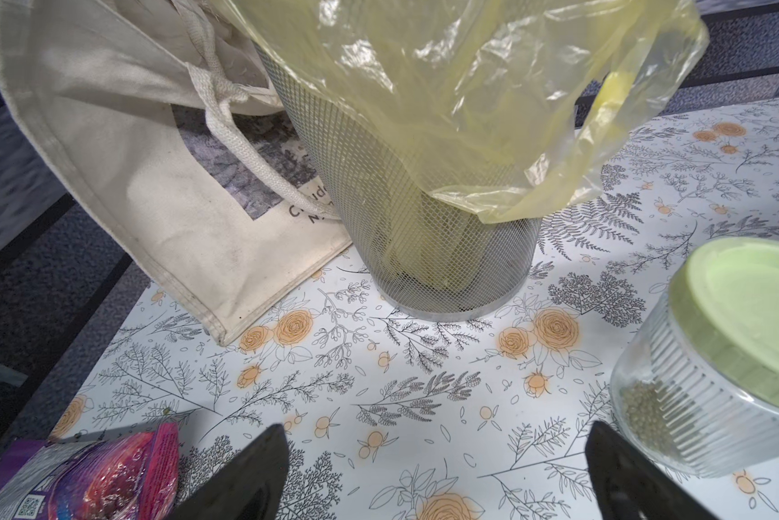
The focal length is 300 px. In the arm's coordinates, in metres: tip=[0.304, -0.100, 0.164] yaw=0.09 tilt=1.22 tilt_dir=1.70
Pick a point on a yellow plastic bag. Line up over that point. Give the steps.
Yellow plastic bag: pixel (460, 75)
Where the gripper would land: (457, 506)
Error right in the image ≈ 0.016 m
Error up in the image ≈ 0.089 m
Image right, in the arm's axes = (cos(yaw), sin(yaw)) = (cos(0.09), sin(0.09)) = (0.996, 0.090)
Image up, in the arm's axes = (-sin(yaw), cos(yaw)) = (-0.090, 0.996)
Move = error right × image right + error up × image up = 0.016 × (0.996, 0.090) + 0.089 × (-0.090, 0.996) = (0.008, 0.090) m
Target = tip + move = (0.304, -0.100) + (0.008, 0.090) = (0.312, -0.010) m
Length of the move = √(0.008² + 0.090²) = 0.090 m
Lined up before moving (within 0.02 m)? 0.090 ≥ 0.02, so no
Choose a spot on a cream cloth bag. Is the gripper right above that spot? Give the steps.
Cream cloth bag: pixel (99, 58)
Where the gripper would land: (457, 506)
Error right in the image ≈ -0.194 m
Error up in the image ≈ 0.179 m
Image right, in the arm's axes = (cos(yaw), sin(yaw)) = (cos(0.09), sin(0.09)) = (0.996, 0.090)
Image up, in the arm's axes = (-sin(yaw), cos(yaw)) = (-0.090, 0.996)
Move = error right × image right + error up × image up = -0.194 × (0.996, 0.090) + 0.179 × (-0.090, 0.996) = (-0.209, 0.161) m
Target = tip + move = (0.304, -0.100) + (-0.209, 0.161) = (0.095, 0.061) m
Length of the move = √((-0.209)² + 0.161²) = 0.264 m
Lined up (within 0.02 m)? 0.264 ≥ 0.02, so no
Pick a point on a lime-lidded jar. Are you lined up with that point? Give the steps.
Lime-lidded jar: pixel (736, 385)
Where the gripper would land: (457, 506)
Error right in the image ≈ 0.117 m
Error up in the image ≈ 0.020 m
Image right, in the arm's axes = (cos(yaw), sin(yaw)) = (cos(0.09), sin(0.09)) = (0.996, 0.090)
Image up, in the arm's axes = (-sin(yaw), cos(yaw)) = (-0.090, 0.996)
Move = error right × image right + error up × image up = 0.117 × (0.996, 0.090) + 0.020 × (-0.090, 0.996) = (0.115, 0.030) m
Target = tip + move = (0.304, -0.100) + (0.115, 0.030) = (0.419, -0.070) m
Length of the move = √(0.115² + 0.030²) = 0.119 m
Lined up (within 0.02 m)? 0.119 ≥ 0.02, so no
